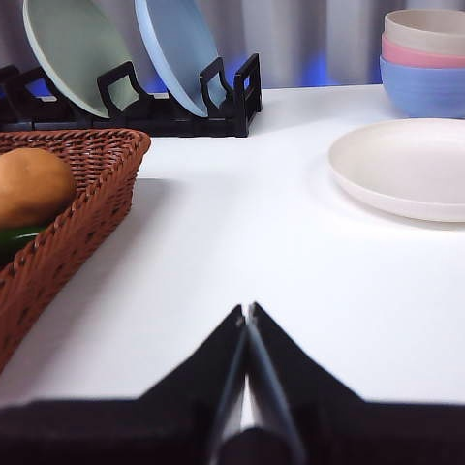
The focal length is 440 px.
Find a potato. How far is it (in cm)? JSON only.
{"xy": [25, 184], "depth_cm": 33.6}
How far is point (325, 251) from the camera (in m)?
0.346
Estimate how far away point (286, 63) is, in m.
0.769
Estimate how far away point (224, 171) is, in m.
0.493
